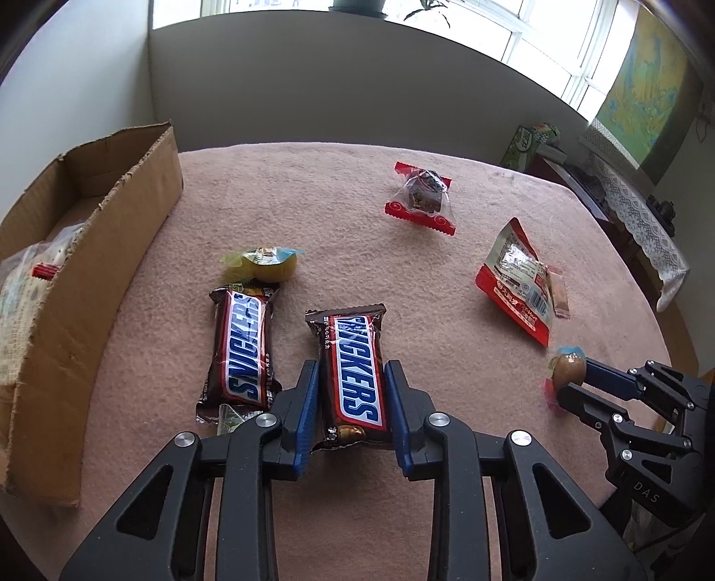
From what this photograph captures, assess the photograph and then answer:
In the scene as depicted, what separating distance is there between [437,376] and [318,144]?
25.6 centimetres

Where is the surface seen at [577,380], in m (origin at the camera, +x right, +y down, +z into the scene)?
(0.152, 0.057, 0.133)

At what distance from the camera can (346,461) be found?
0.107 m

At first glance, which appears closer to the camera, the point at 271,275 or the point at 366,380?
the point at 366,380

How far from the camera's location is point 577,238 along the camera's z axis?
0.277m

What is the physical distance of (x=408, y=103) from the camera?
608mm

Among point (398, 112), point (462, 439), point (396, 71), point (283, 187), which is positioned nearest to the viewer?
point (462, 439)

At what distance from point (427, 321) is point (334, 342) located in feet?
0.233

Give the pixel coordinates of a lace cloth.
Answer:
(644,223)

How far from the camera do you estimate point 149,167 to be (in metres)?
0.124

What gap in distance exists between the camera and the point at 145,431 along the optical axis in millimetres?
92

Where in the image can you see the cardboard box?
(90, 277)

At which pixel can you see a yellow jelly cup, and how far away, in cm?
[264, 270], 14.0 cm

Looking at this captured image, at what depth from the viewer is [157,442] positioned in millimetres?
92

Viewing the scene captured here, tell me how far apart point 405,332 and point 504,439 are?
91mm

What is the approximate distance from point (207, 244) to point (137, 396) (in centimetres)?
10.7

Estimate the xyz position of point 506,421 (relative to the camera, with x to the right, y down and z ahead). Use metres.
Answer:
(0.089, 0.072, 0.128)

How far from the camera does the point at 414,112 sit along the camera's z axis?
2.088 feet

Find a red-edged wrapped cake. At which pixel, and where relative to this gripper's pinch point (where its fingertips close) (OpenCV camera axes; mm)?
(422, 199), offset (54, -110, 68)

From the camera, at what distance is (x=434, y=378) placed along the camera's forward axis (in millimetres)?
139

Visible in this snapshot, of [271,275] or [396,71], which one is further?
[396,71]
